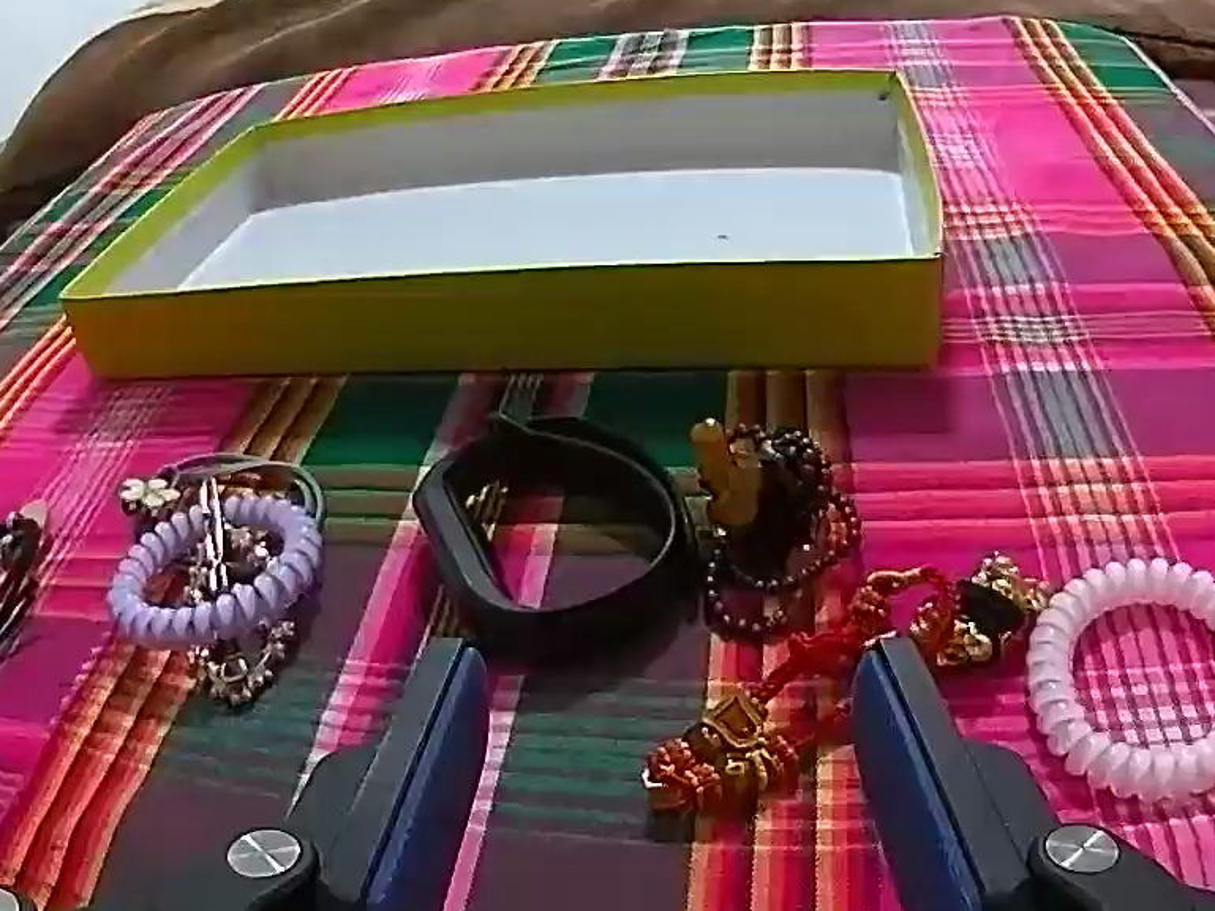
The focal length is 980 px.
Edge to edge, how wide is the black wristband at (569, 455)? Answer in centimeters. Approx. 5.3cm.
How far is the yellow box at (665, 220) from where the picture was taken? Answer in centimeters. Approx. 33.3cm.
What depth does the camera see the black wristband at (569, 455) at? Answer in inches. Approx. 8.8in.
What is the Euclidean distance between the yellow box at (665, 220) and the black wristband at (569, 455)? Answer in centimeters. Approx. 13.6cm.
